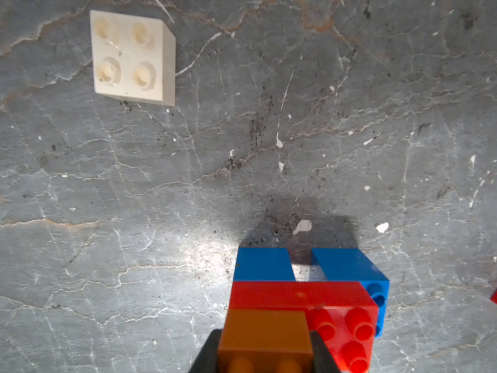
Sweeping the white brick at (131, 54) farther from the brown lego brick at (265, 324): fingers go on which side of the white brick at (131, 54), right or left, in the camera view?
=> right
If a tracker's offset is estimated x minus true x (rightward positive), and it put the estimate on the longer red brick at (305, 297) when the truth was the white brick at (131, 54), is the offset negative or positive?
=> positive
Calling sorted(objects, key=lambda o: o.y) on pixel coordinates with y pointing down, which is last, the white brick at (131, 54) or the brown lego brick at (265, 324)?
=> the brown lego brick
